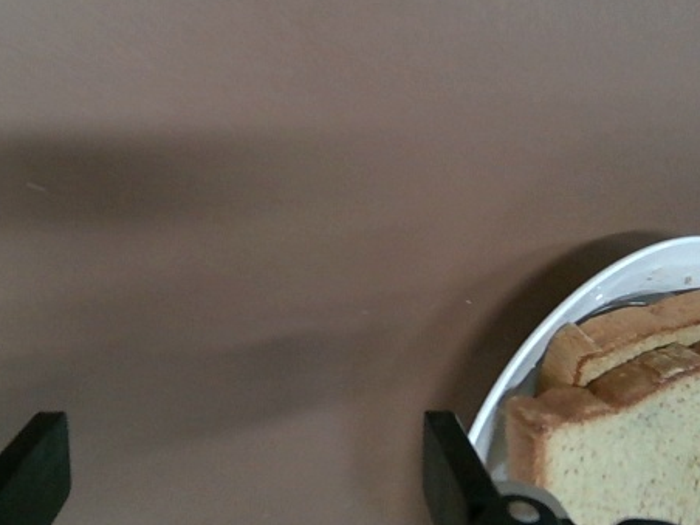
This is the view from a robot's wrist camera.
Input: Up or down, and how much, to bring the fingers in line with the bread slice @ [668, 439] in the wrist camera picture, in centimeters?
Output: 4.7 cm down
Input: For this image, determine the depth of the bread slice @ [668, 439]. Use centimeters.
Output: 25.0 cm
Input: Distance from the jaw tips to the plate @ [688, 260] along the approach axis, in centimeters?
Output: 10.1 cm
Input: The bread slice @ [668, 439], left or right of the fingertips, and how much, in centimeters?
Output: 17.2 cm right
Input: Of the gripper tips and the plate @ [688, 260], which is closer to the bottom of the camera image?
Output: the gripper tips
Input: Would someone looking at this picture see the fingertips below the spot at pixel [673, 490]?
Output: no
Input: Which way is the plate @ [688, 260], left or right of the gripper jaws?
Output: right
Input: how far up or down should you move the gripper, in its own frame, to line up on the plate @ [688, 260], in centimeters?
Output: 2.5 cm up
